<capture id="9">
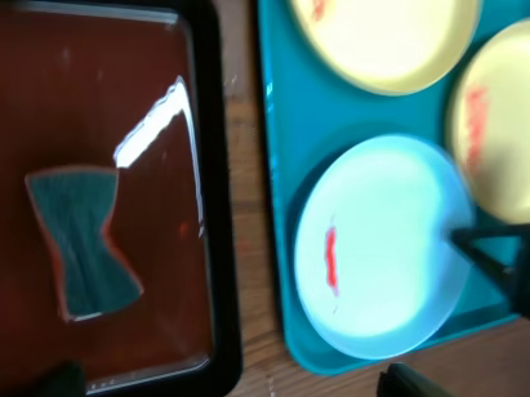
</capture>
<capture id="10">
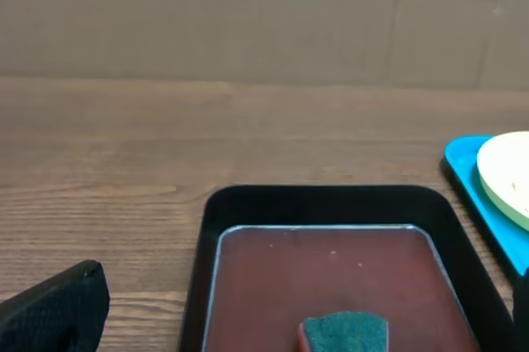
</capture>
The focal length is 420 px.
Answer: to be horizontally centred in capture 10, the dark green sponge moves left.
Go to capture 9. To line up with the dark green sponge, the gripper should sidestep left.
